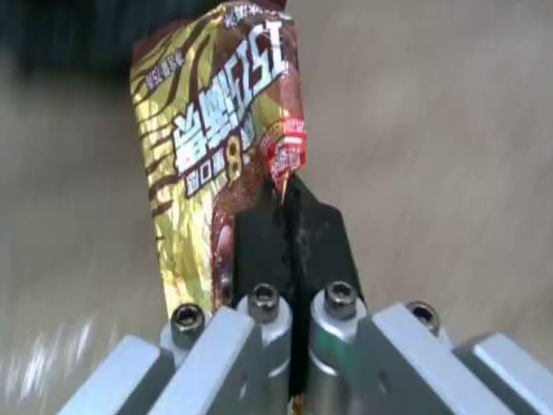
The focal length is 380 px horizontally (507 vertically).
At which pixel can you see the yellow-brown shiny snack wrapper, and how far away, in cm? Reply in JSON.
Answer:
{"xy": [219, 147], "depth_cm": 16.2}

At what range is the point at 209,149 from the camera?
16.4 centimetres

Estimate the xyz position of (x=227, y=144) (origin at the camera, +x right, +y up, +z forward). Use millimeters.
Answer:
(-21, 20, 160)

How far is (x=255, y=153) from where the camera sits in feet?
0.50

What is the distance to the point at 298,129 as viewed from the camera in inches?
5.67

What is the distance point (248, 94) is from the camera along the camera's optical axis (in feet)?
0.50

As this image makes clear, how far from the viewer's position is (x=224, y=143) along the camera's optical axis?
16.0 centimetres

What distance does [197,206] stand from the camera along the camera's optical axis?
0.541 ft

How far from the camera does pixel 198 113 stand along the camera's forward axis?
16.5cm

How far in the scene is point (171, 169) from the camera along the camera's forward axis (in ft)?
0.56
